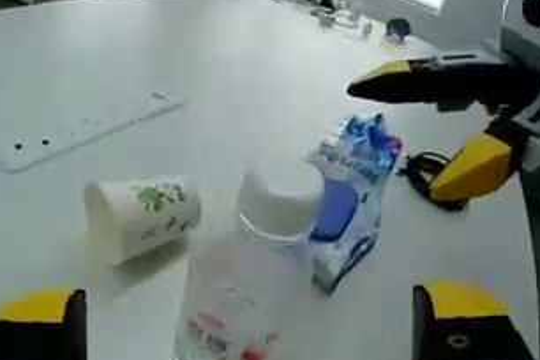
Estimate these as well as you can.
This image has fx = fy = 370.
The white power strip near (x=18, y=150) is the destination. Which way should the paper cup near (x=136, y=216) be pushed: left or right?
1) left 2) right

1) left

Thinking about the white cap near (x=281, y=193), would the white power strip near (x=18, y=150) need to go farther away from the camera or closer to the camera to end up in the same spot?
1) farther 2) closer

2) closer

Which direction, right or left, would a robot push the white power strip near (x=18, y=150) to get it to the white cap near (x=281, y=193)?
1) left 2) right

2) right

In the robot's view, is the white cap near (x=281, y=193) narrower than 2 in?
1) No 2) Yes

2) Yes

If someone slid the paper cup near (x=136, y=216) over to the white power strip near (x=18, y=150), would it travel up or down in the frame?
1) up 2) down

1) up

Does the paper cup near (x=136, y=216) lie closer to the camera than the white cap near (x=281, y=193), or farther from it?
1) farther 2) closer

1) farther

